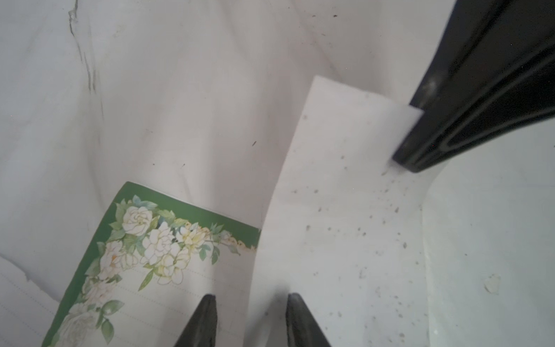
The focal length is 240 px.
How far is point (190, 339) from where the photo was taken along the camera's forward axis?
0.068 meters

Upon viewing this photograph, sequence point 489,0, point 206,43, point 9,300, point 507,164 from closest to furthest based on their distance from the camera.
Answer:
point 489,0 < point 9,300 < point 507,164 < point 206,43

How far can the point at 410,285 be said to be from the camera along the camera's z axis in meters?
0.130

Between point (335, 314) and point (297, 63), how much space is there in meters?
0.157

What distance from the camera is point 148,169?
0.469 ft

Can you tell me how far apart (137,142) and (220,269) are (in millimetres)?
95

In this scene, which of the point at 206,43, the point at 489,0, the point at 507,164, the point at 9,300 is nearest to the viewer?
the point at 489,0

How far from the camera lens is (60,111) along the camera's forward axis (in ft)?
0.505

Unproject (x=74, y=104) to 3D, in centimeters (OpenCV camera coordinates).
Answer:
(-14.6, -4.7, 15.7)

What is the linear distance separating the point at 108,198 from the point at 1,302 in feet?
0.229

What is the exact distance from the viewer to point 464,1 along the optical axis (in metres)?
0.074

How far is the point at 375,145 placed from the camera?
0.096m

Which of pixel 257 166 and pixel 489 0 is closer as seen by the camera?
pixel 489 0

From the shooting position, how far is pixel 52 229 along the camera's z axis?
125mm

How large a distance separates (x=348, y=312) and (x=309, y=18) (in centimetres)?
20.2

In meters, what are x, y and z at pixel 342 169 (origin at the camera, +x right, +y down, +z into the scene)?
(0.026, -0.002, 0.100)

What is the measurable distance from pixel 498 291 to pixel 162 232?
0.180m

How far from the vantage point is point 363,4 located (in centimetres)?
21.3

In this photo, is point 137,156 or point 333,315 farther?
point 137,156

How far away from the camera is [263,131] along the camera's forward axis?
15.9 centimetres

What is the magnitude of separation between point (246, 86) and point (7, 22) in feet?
0.728

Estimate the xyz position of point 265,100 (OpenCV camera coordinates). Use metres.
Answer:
(-0.009, -0.048, 0.168)

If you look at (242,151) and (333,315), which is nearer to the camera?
(333,315)
